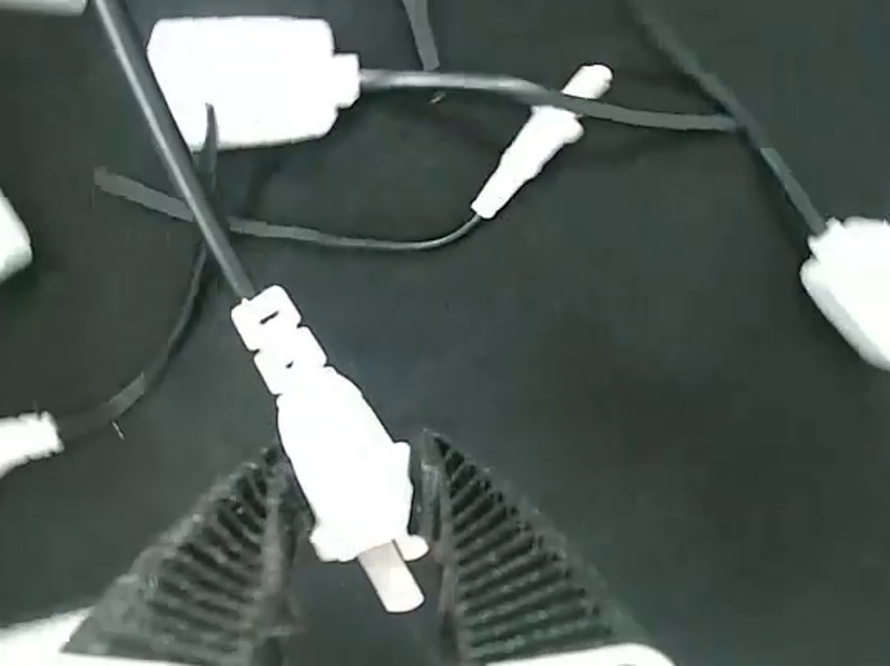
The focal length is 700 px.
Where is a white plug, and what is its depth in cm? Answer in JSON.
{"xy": [855, 273], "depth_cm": 23.4}
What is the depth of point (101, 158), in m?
0.213
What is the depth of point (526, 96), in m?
0.206
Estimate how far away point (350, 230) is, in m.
0.228
